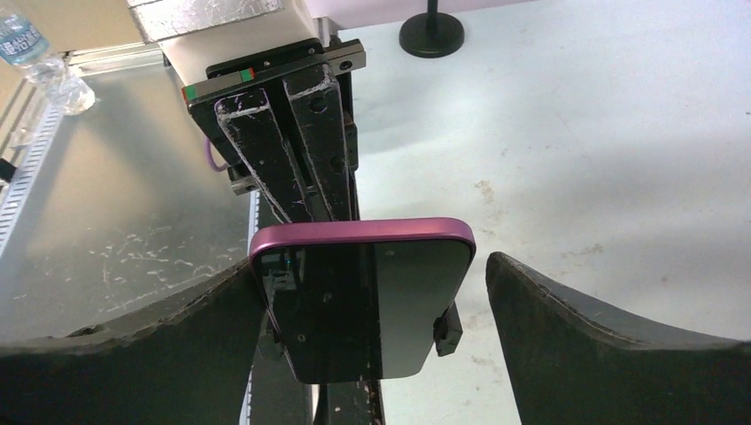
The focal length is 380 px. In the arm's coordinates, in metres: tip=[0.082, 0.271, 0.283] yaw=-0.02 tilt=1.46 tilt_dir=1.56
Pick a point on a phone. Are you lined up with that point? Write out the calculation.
Phone: at (360, 279)
Going straight down, the gripper lands at: (405, 381)
Gap right in the image ≈ -0.003 m
Gap up in the image ≈ -0.016 m (as if seen from straight overhead; perspective puts the point's pixel above the landing spot)
Image right, in the arm's axes = (cos(yaw), sin(yaw)) = (cos(-0.02), sin(-0.02)) = (1.000, -0.020)
Image up, in the arm's axes = (-sin(yaw), cos(yaw)) = (0.020, 1.000)
Move = gap right · image right + gap up · image up = -0.003 · (1.000, -0.020) + (-0.016) · (0.020, 1.000) = (-0.003, -0.016) m
Goal = tip + move = (0.082, 0.271) + (-0.003, -0.016) = (0.079, 0.255) m
Length of the move = √((-0.003)² + (-0.016)²) = 0.016 m
Lined up (within 0.02 m)? 0.016 < 0.02, so yes
